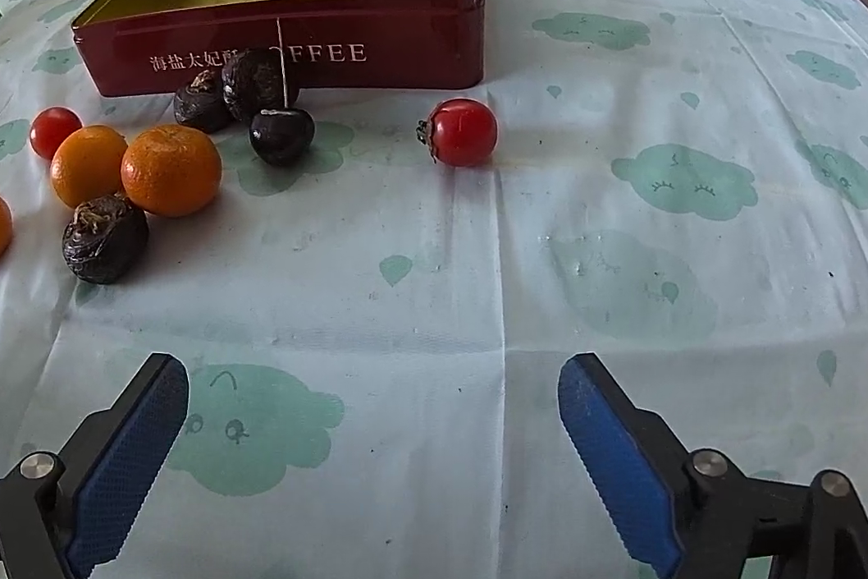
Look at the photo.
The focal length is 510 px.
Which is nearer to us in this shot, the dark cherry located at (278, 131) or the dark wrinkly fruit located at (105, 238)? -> The dark wrinkly fruit
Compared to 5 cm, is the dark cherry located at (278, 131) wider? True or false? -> False
